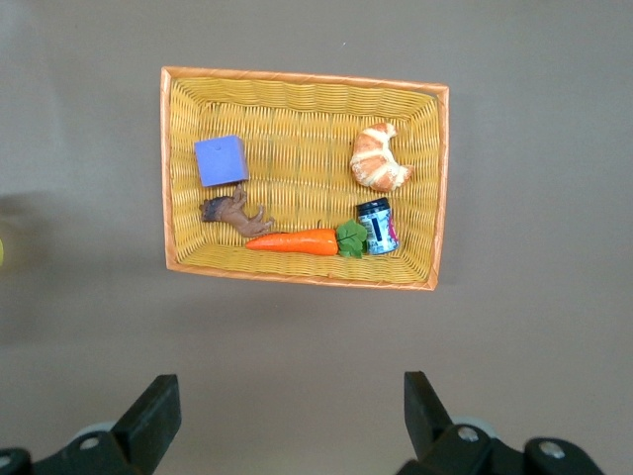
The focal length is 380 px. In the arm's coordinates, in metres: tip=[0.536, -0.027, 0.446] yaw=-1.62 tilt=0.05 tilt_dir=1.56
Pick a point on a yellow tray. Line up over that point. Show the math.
Yellow tray: pixel (302, 79)
Spot straight below the gripper: (323, 247)
Error right in the picture: about -0.023 m
Error up in the picture: about 0.229 m
Picture right, in the arm's axes = (cos(yaw), sin(yaw)) = (cos(-1.62), sin(-1.62)) = (-0.049, -0.999)
Picture up, in the arm's axes = (-sin(yaw), cos(yaw)) = (0.999, -0.049)
Move = error right * picture right + error up * picture up = -0.023 * (-0.049, -0.999) + 0.229 * (0.999, -0.049) = (0.230, 0.012) m
Target = tip + move = (0.536, -0.027) + (0.230, 0.012) = (0.766, -0.015) m
Length of the move = sqrt(0.230^2 + 0.012^2) = 0.230 m
Lined up already (within 0.02 m)? 0.230 >= 0.02, so no
